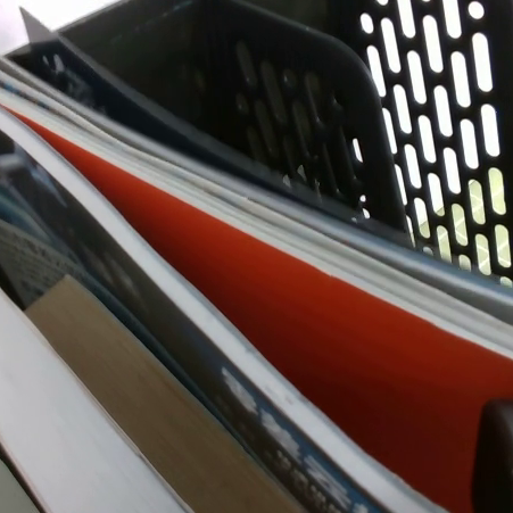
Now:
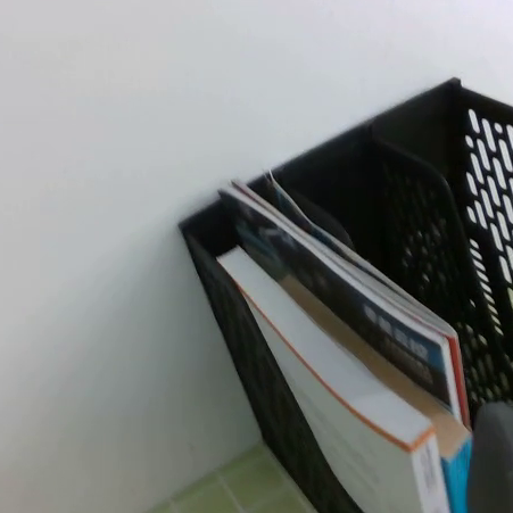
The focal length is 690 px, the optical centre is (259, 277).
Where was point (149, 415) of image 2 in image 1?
out of view
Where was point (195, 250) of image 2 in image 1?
out of view
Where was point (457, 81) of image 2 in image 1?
out of view
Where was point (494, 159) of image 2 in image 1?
[410, 55]
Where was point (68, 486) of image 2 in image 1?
out of view
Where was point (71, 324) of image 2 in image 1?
out of view
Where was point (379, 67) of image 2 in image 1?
out of view
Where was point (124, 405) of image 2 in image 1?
out of view
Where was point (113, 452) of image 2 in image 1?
out of view
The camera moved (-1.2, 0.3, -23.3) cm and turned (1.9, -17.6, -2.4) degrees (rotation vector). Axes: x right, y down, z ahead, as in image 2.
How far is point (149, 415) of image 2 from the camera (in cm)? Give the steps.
Match in image 1: out of view, so can't triangulate
Estimated depth ≈ 57.8 cm
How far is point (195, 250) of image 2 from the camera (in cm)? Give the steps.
Match in image 1: out of view, so can't triangulate
Estimated depth ≈ 47.6 cm
